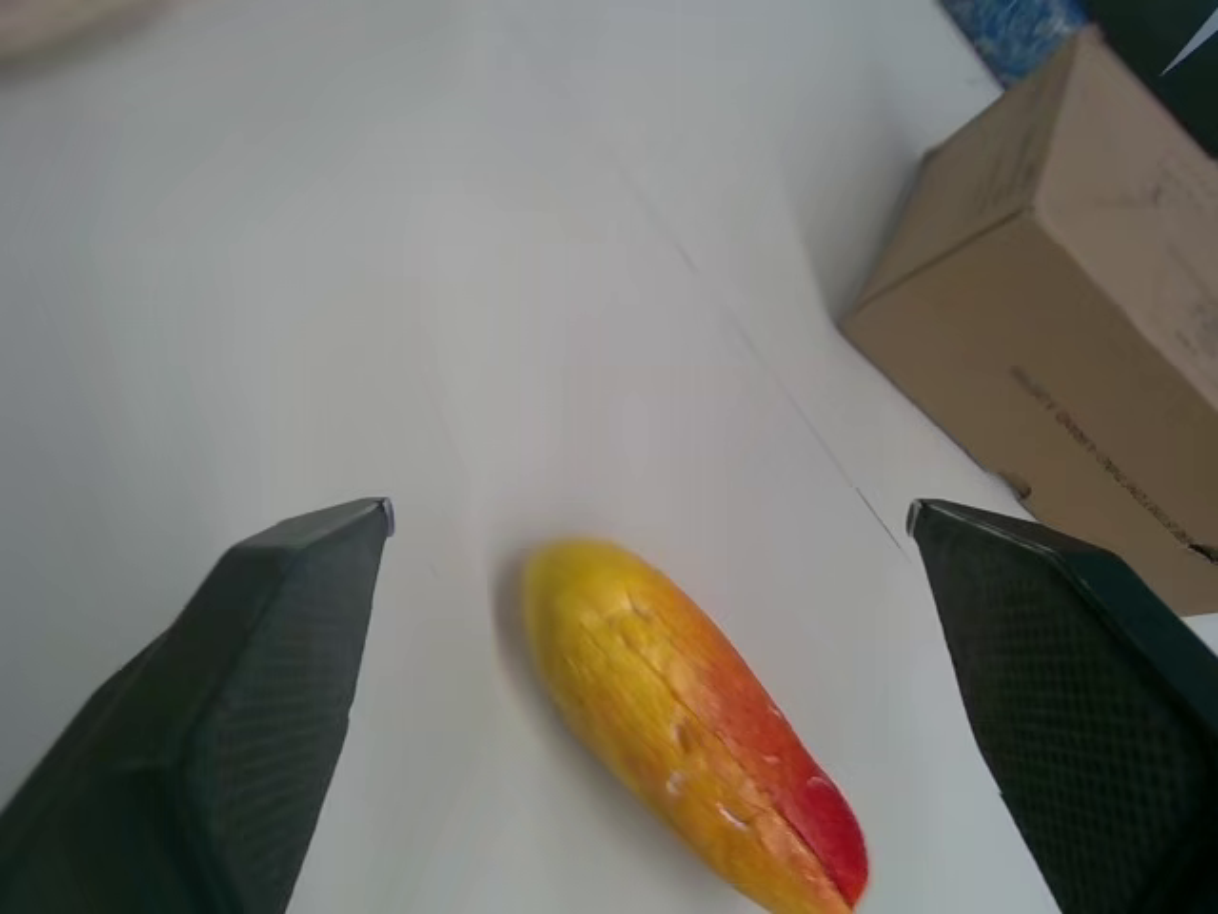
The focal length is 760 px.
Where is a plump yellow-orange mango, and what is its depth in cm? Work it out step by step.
Position in the image: (649, 684)
Endpoints: (631, 789), (752, 676)
Size in the image = sqrt((752 - 631)^2 + (789 - 676)^2) = 166 px
Physical size: about 4.3 cm
Distance from the camera = focal length * physical size / size in the image = 760 * 4.3 / 166 = 19.7 cm
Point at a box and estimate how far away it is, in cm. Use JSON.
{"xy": [1038, 305], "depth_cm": 27.2}
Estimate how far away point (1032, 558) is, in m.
0.074
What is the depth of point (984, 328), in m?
0.289
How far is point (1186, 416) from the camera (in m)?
0.277
